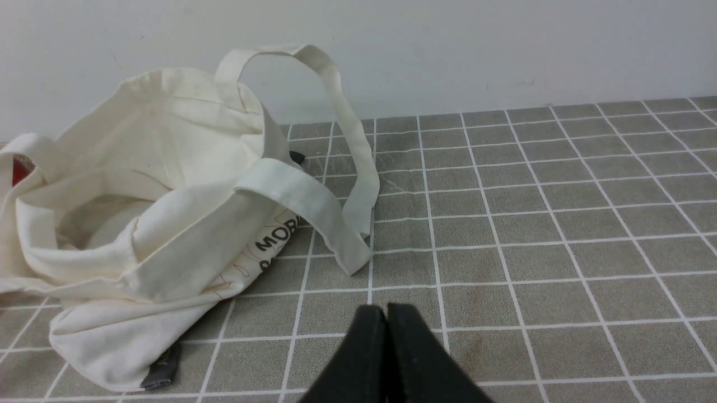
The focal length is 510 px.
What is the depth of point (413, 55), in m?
0.548
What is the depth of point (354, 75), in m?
0.564
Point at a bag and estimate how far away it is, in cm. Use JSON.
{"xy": [140, 224], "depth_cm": 32.5}
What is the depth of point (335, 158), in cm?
52.7
